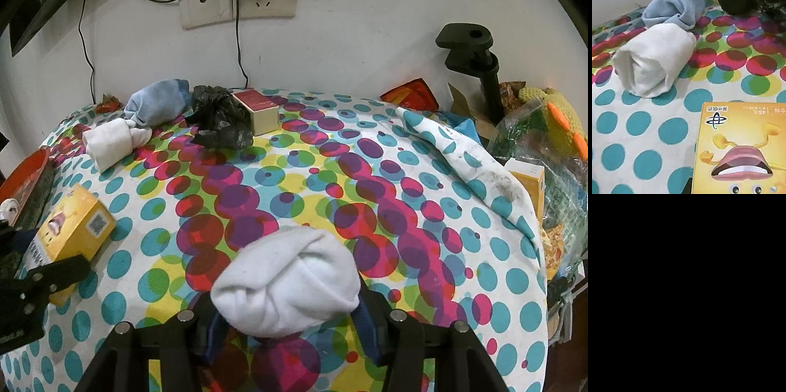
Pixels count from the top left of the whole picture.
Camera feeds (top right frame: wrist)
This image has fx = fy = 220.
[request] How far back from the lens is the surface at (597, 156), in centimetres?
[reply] about 17.8 cm
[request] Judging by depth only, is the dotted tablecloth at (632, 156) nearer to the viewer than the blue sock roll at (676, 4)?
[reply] yes
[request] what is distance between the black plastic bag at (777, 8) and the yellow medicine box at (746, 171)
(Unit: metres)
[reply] about 0.169 m
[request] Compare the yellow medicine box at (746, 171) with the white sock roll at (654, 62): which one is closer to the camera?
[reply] the yellow medicine box
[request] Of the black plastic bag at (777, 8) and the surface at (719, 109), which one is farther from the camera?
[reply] the black plastic bag at (777, 8)
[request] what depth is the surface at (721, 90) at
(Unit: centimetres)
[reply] about 18.6 cm
